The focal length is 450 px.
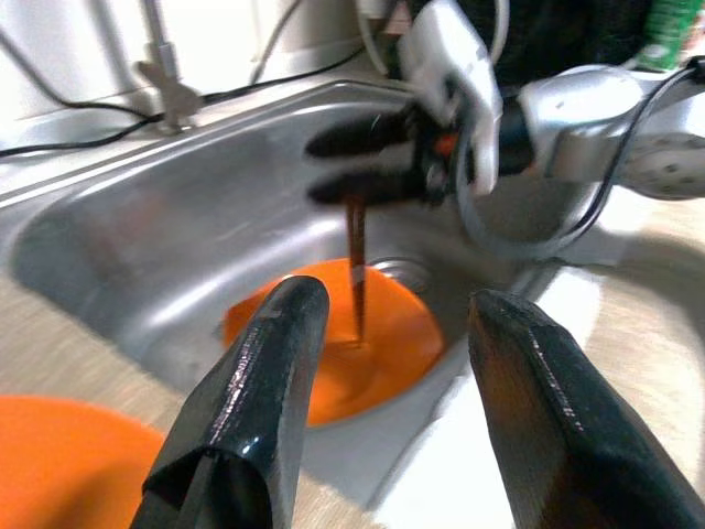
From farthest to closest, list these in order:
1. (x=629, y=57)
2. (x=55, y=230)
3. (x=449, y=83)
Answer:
(x=629, y=57) → (x=55, y=230) → (x=449, y=83)

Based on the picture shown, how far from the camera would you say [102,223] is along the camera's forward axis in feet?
1.319

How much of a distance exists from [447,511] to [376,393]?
0.834 ft

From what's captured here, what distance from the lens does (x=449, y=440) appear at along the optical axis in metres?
0.182

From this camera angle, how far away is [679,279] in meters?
0.263

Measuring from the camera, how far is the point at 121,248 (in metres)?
0.425

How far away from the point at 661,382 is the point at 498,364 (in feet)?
0.555

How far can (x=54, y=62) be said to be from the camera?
42.6 cm

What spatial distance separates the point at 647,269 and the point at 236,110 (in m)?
0.459

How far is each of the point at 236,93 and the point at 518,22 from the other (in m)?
0.351

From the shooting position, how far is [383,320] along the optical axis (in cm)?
46.1

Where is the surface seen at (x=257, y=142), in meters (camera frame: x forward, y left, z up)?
(0.522, 0.115, 0.148)

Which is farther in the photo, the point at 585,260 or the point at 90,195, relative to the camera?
the point at 90,195

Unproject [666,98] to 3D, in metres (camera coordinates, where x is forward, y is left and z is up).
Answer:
(0.249, -0.176, 0.097)

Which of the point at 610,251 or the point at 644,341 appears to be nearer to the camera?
the point at 644,341

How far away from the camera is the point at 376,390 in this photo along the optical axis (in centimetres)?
41.6

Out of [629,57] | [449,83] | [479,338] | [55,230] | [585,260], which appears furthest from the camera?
[629,57]

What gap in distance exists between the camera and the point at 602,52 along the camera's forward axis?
1.601 ft

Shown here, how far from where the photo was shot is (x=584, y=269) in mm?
270

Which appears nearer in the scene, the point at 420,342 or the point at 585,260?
the point at 585,260

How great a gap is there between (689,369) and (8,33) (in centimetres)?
56.2

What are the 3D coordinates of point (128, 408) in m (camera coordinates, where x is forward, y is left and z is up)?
(0.199, 0.101, -0.062)

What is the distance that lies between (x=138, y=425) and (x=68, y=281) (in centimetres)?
23.3
